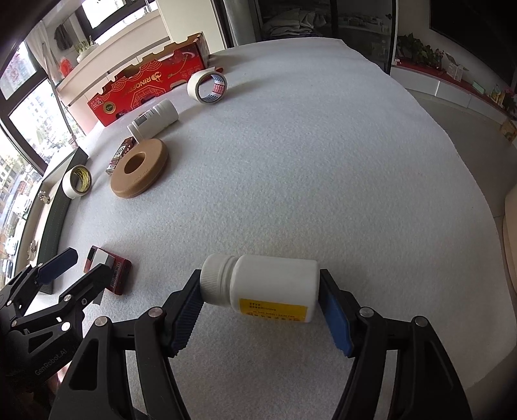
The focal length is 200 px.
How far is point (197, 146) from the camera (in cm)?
20.7
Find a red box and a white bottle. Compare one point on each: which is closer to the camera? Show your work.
Red box: pixel (121, 274), depth ≈ 13.8 cm
White bottle: pixel (275, 281), depth ≈ 9.3 cm
Depths: 9.3 < 13.8
Answer: white bottle
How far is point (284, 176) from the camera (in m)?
0.166
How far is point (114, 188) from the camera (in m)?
0.183
